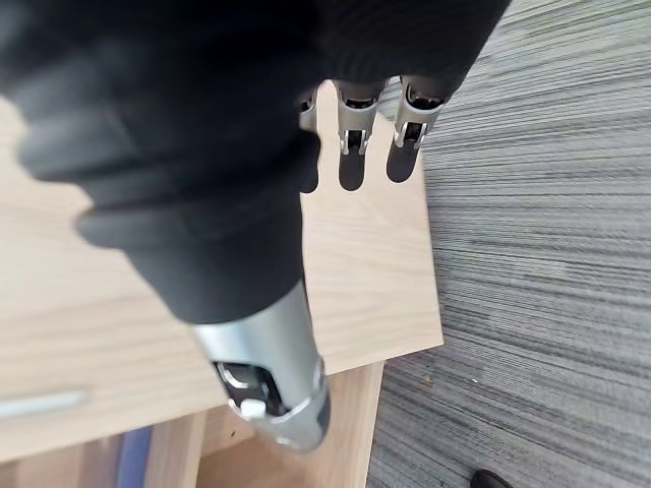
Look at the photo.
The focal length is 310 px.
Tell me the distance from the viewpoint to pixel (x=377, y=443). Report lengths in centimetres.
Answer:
73.1 cm
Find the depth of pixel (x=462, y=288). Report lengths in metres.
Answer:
0.632 m
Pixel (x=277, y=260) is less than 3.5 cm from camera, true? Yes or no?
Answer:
No
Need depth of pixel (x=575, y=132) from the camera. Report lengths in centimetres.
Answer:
52.4 cm
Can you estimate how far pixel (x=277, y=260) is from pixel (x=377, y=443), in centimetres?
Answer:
81.6 cm
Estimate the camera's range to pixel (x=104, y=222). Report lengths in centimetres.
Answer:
5.4 cm
